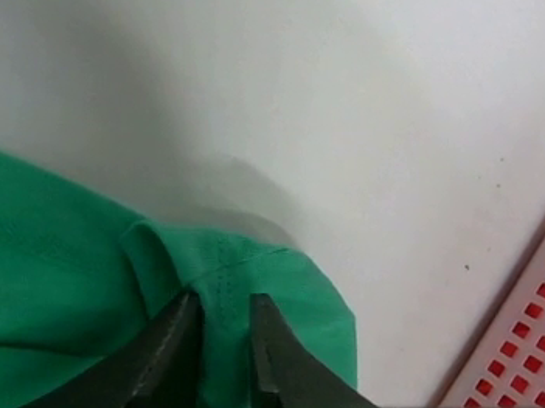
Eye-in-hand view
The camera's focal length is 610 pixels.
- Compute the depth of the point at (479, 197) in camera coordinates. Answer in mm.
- 260 mm.
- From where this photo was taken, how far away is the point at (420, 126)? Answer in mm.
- 218 mm.
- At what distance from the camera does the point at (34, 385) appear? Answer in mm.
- 148 mm.
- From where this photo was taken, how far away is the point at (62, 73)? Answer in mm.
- 134 mm.
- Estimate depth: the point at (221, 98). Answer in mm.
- 162 mm.
